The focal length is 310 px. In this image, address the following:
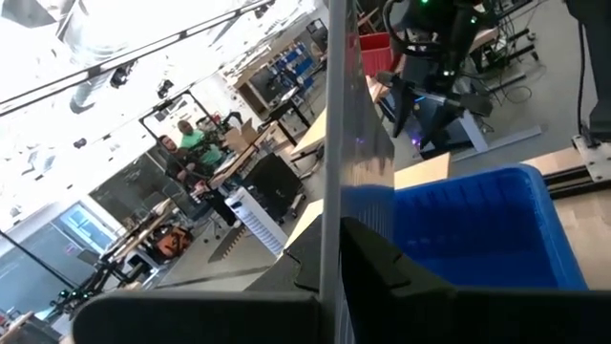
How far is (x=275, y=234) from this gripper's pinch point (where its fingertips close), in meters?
2.032

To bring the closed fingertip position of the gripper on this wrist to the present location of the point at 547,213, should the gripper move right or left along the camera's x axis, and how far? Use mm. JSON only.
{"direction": "right", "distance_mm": 328}

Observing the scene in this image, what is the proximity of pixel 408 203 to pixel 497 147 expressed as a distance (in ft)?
7.109

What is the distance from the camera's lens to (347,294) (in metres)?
0.087

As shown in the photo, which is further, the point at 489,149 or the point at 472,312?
the point at 489,149

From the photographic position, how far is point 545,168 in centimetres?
78.3

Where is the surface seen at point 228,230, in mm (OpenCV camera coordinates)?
(-1190, 847, 4662)

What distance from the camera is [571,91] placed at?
2.361m

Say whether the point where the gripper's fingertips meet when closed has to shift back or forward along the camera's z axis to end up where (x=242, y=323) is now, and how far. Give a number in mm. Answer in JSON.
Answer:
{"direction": "back", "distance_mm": 74}

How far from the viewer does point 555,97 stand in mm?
2416

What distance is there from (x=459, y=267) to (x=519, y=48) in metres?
3.640

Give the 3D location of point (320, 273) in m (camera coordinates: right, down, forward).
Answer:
(0.003, 0.021, 0.065)

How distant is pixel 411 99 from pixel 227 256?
3762 mm

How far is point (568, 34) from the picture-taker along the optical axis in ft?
10.129

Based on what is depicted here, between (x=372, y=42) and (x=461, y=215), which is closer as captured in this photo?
(x=461, y=215)

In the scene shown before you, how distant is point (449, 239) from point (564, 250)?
0.265 meters

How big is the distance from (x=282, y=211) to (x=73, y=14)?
288.0 cm

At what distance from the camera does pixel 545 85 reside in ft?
8.670

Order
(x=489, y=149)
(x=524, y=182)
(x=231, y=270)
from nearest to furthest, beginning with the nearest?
(x=524, y=182)
(x=489, y=149)
(x=231, y=270)

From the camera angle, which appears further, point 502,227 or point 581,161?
point 581,161

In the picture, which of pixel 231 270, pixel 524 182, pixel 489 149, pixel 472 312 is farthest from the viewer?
pixel 231 270

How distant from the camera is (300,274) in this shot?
64 mm

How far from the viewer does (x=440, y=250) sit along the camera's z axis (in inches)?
26.14

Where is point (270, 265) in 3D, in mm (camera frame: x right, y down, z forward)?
(-358, 881, 3007)

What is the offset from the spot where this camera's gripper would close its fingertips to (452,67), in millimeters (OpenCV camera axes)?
(201, -176, 340)

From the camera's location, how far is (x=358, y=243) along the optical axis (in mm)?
81

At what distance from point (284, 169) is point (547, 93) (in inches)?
109.55
